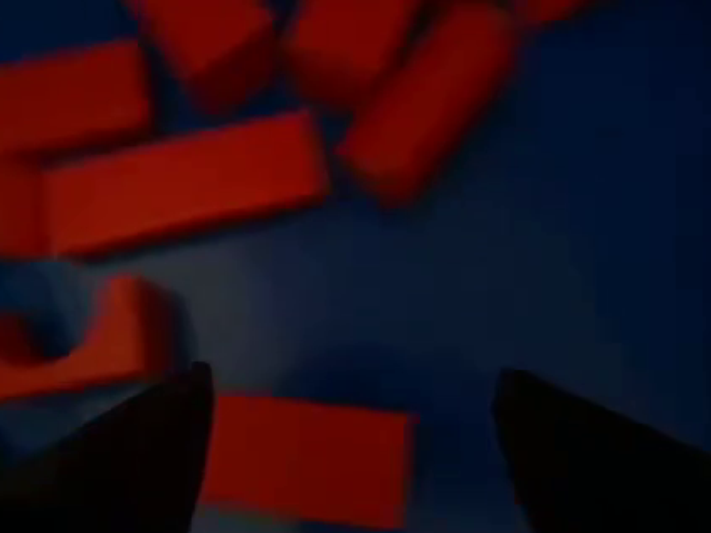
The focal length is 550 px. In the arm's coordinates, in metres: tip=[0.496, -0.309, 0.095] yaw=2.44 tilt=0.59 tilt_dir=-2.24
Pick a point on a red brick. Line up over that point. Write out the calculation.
Red brick: at (303, 459)
Going straight down, the gripper lands at: (336, 398)
Error right in the picture ≈ -0.008 m
Error up in the picture ≈ -0.016 m
Picture right, in the arm's axes = (cos(yaw), sin(yaw)) = (cos(2.44), sin(2.44)) = (-0.764, 0.645)
Picture up, in the arm's axes = (-sin(yaw), cos(yaw)) = (-0.645, -0.764)
Move = error right × picture right + error up × picture up = -0.008 × (-0.764, 0.645) + (-0.016) × (-0.645, -0.764) = (0.016, 0.007) m
New position = tip + move = (0.496, -0.309) + (0.016, 0.007) = (0.512, -0.302) m
Length of the move = √(0.016² + 0.007²) = 0.017 m
Lined up before moving (within 0.02 m)? 0.017 < 0.02, so yes
